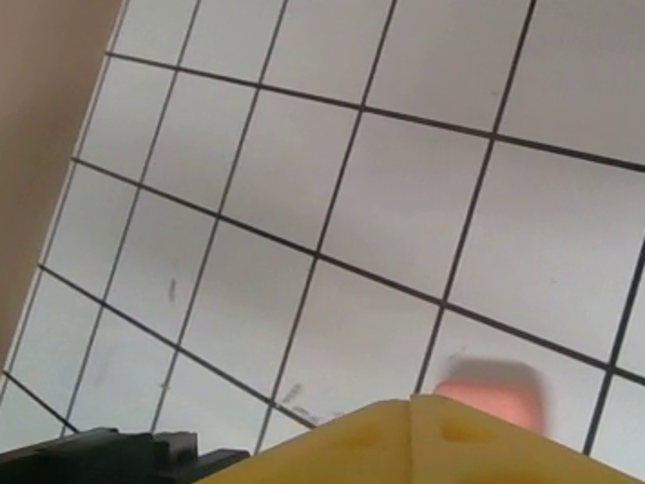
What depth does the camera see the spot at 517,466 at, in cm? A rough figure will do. 7 cm
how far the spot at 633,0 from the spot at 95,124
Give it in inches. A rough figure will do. 19 in
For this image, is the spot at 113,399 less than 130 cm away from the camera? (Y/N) Y
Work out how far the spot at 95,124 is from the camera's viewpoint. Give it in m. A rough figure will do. 0.65 m
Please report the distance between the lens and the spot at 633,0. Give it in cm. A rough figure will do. 36 cm
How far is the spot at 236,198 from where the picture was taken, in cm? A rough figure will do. 53 cm
